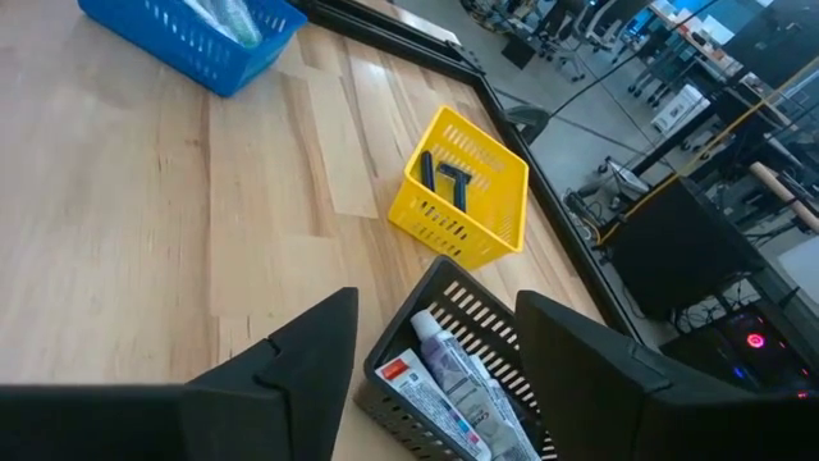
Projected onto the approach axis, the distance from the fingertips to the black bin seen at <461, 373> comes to 12.4 centimetres.
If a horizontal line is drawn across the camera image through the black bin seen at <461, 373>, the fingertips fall above it.
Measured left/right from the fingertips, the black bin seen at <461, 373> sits 2.5 centimetres to the right.
